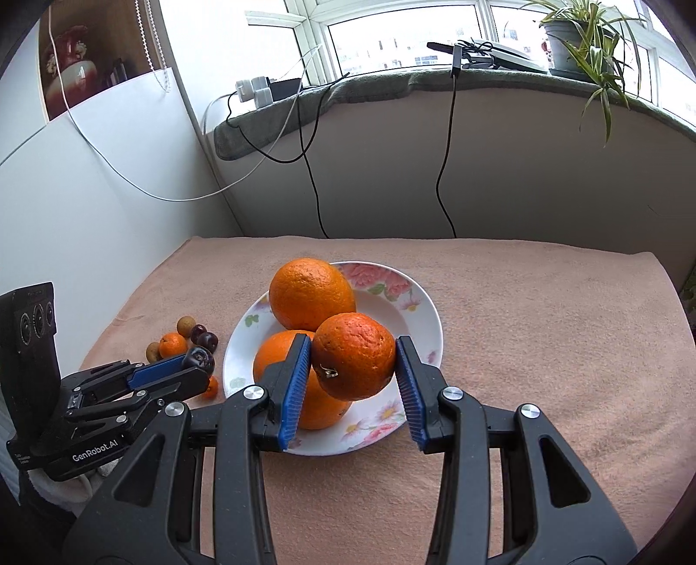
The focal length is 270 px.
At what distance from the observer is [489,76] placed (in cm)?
25.1

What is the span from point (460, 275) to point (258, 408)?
0.764 feet

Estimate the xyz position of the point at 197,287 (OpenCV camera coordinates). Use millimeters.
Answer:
(-231, 20, 359)

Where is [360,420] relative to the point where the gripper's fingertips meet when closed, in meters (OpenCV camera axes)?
(0.006, 0.059, 0.027)

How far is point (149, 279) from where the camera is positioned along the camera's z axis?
41.5cm

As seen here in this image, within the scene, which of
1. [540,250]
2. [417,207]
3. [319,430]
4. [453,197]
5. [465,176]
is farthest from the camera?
[417,207]

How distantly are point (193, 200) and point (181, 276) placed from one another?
0.682 feet

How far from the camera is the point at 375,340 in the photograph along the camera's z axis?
106 millimetres

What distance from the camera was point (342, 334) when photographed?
106 millimetres

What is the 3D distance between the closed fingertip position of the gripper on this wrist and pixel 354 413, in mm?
70

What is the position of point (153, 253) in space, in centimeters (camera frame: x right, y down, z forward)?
(-39.0, -4.2, 42.6)

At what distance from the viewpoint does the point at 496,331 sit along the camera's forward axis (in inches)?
7.74

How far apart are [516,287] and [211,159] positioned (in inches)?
24.96

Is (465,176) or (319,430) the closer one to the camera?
(319,430)

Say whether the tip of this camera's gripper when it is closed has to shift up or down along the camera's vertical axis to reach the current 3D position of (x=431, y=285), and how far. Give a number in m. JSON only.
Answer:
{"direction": "up", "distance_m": 0.026}

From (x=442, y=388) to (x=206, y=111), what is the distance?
67.5 cm

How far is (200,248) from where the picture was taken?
45.5 centimetres

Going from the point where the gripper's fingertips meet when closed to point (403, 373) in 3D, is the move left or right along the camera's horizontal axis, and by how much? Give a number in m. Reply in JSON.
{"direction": "right", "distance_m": 0.020}

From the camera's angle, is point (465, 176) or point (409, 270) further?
point (465, 176)

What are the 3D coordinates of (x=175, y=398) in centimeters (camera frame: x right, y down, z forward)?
(-10.8, 7.7, 12.7)

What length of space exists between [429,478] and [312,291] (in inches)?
5.96

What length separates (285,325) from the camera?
19.9 cm

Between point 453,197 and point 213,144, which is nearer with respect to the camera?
point 453,197

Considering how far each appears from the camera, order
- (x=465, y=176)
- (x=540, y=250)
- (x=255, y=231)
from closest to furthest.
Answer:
(x=540, y=250) → (x=465, y=176) → (x=255, y=231)

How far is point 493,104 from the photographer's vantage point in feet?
0.901

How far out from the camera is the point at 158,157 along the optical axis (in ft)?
1.316

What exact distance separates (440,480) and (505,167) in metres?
0.393
